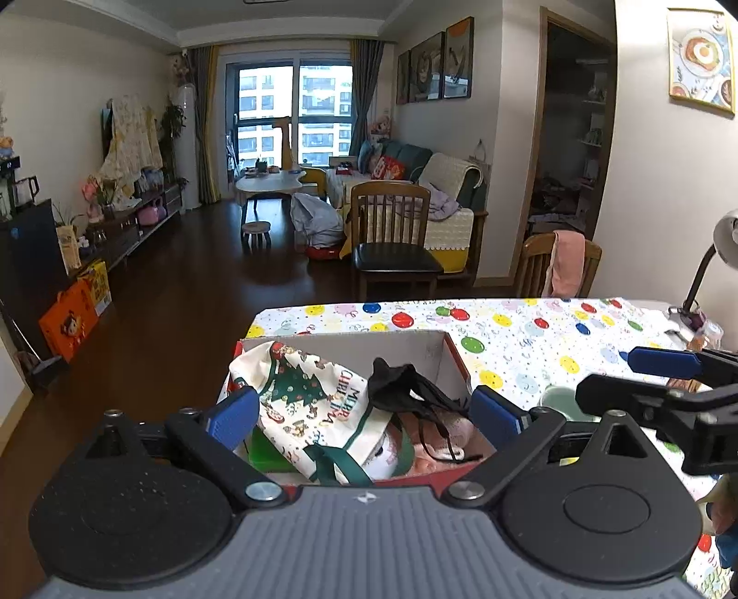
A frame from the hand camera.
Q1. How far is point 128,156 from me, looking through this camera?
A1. ~2.60 m

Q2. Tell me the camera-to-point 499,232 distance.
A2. ~2.27 m

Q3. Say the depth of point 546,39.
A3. ~1.56 m

